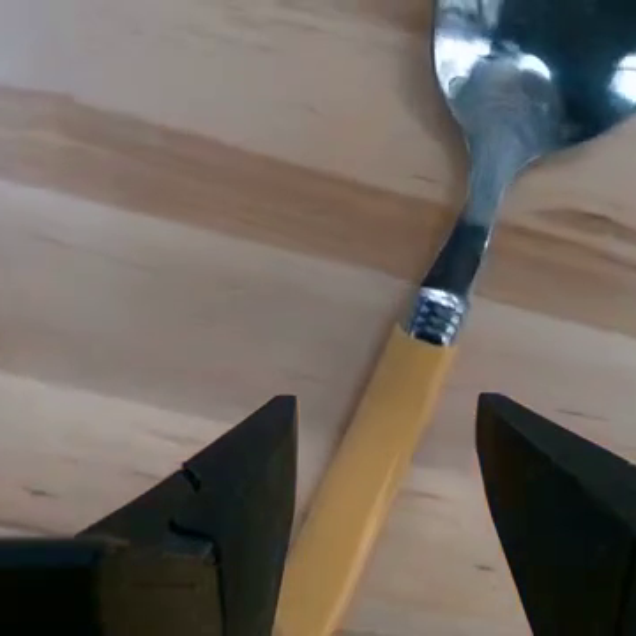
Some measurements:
1. How much lateral travel brings the tool tip in line with the spoon?
[A] 25 mm left
[B] 25 mm right
B
2. Relative to the claw's center line in the wrist camera, how far up or down is the spoon?
[A] 62 mm up
[B] 62 mm down
A
3. How far should I advance the hand so its fingertips are level with the spoon (millimeters)? A rough figure will do.
11 mm
